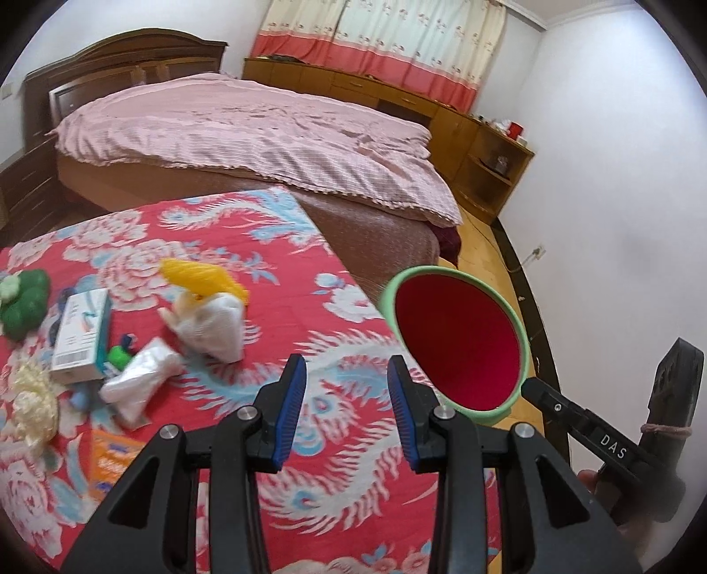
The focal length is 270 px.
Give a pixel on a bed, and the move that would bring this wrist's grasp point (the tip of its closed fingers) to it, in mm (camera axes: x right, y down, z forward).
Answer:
(248, 133), offset (-331, -553, 598)

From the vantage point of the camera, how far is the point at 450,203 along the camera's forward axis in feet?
2.278

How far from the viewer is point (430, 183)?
2.364 ft

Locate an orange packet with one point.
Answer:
(111, 459)

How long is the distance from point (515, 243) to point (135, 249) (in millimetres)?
2077

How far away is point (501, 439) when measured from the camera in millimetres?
68

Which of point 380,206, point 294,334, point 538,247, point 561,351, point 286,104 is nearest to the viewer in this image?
point 294,334

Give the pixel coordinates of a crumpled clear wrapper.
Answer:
(142, 375)

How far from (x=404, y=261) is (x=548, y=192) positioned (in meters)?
1.505

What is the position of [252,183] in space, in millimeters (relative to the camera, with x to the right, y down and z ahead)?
(-258, -289, 646)

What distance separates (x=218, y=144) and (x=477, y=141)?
2.315 metres

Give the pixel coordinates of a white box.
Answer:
[82, 338]

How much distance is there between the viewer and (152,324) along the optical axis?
7.83 inches

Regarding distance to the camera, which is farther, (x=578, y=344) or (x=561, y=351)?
(x=561, y=351)

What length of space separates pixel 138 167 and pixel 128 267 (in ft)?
2.366

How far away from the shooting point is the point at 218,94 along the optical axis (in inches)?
49.08

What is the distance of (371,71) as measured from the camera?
227.5cm

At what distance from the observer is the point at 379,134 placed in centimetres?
113.0

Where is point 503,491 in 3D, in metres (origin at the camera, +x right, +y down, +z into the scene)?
(0.045, 0.059, 0.054)

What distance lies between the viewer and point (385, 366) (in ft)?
0.799

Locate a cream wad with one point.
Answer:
(33,406)

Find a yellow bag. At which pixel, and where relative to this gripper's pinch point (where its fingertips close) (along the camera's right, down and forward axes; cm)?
(203, 278), offset (-10.5, -4.5, 4.5)

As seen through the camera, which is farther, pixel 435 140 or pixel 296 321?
pixel 435 140
